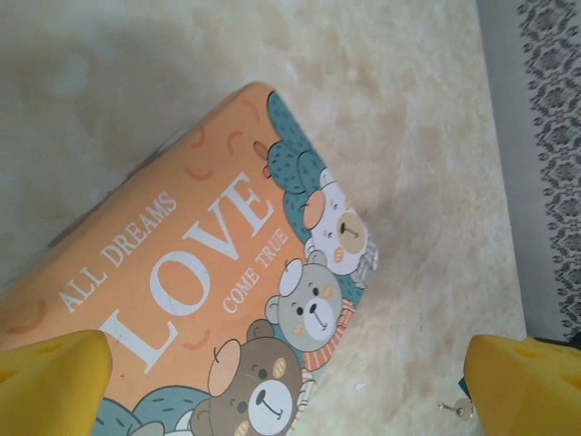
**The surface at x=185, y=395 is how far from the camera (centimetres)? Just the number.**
13.4

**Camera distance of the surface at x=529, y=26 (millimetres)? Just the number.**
562

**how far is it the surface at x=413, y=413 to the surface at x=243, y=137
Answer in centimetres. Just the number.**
35.0

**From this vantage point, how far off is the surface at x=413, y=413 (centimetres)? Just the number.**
36.6

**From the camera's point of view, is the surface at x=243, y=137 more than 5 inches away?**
Yes.

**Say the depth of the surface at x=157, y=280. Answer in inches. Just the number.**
5.1

